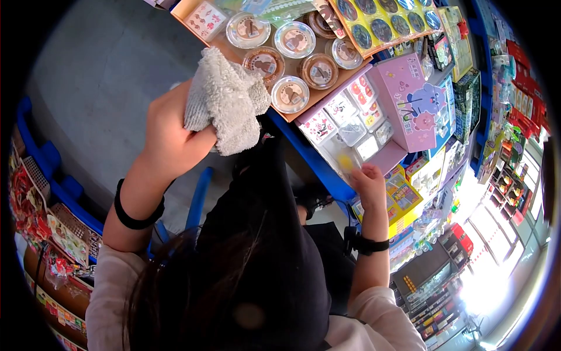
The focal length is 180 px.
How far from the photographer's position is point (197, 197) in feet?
1.506

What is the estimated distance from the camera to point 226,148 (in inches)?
7.06

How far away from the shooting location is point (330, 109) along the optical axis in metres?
0.300

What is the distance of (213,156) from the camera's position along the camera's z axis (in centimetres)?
51.0

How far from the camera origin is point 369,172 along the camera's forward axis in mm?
403

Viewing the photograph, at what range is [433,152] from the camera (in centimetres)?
43.8

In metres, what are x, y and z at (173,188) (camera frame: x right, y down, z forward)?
(-0.368, 0.023, 0.533)

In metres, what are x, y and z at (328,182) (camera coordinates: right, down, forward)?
(0.125, 0.004, 0.472)

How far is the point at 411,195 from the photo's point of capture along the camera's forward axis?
44.7cm

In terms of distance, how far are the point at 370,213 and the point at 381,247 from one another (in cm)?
8.1

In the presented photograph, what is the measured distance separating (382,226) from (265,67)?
0.368 meters

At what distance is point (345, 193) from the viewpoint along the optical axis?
0.523 meters

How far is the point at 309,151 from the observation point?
0.397 meters

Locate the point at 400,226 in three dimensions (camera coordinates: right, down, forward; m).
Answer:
(0.383, 0.144, 0.472)
